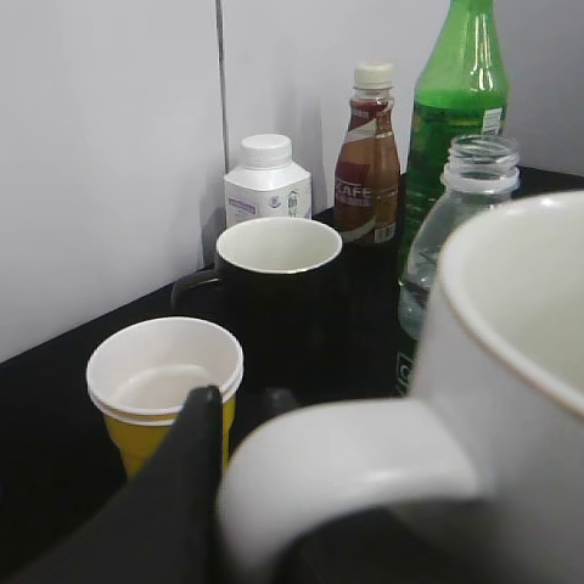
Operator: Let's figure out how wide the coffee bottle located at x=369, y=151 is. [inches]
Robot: 1.8 inches
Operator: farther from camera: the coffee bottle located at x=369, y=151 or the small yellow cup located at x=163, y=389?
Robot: The coffee bottle
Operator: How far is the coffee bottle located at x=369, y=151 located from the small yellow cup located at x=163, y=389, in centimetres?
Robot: 28.6 centimetres
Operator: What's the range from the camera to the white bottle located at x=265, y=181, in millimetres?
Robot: 414 millimetres
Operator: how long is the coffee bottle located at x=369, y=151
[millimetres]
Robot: 138 millimetres
